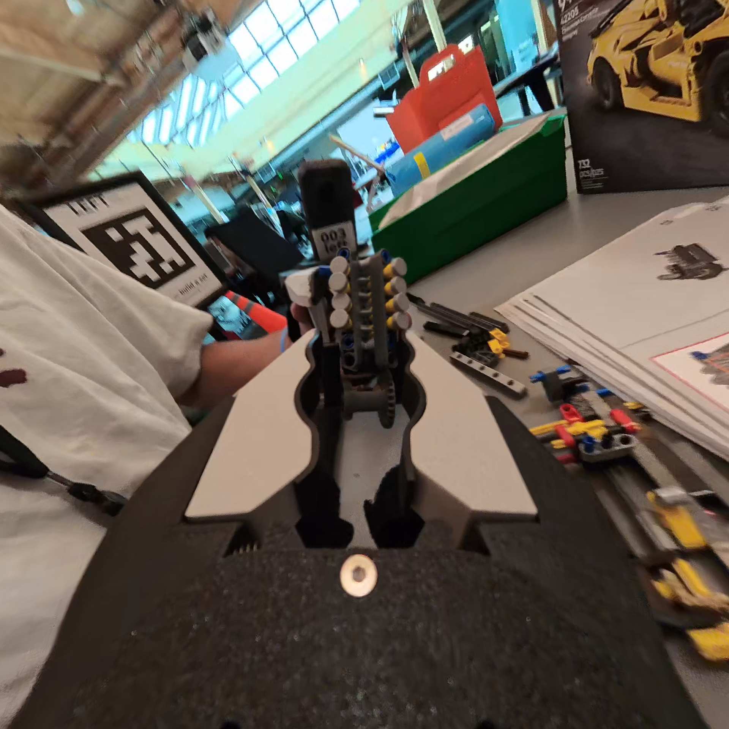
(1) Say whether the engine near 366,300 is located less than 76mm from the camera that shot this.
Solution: no
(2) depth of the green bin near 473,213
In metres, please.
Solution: 0.438m
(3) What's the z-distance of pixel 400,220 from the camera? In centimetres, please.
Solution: 43.5cm
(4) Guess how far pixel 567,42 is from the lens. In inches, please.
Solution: 13.1in
